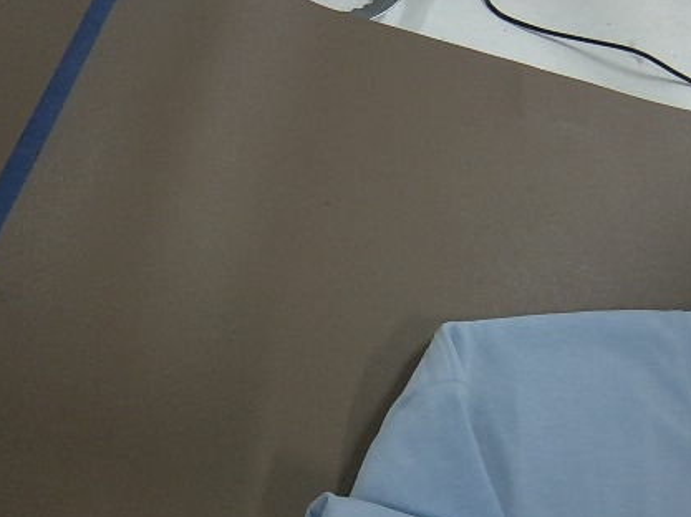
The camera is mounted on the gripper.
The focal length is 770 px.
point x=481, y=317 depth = 0.308 meters
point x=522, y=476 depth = 0.275 meters
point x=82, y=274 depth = 0.279 meters
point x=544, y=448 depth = 0.283 meters
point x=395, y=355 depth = 0.290 meters
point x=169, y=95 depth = 0.331 meters
